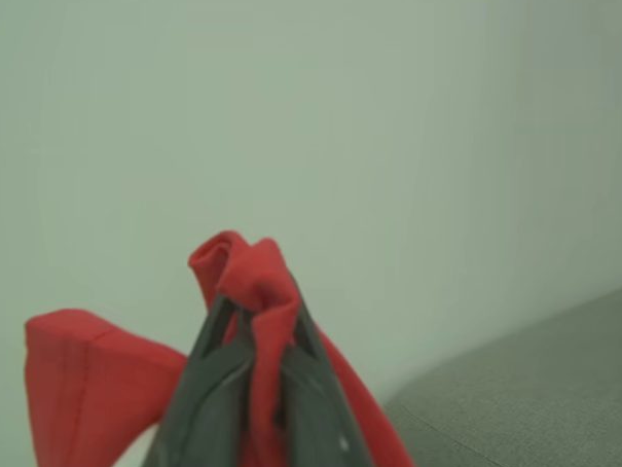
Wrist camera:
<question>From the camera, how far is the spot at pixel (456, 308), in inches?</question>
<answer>31.0 inches</answer>
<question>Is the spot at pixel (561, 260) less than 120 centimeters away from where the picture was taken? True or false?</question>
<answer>true</answer>
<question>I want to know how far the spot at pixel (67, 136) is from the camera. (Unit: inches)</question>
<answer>17.9 inches</answer>
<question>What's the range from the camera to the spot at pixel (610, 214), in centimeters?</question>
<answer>93.4 centimeters</answer>
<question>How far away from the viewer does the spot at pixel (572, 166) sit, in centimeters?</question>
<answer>85.0 centimeters</answer>
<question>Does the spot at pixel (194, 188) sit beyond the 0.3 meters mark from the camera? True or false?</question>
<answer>true</answer>
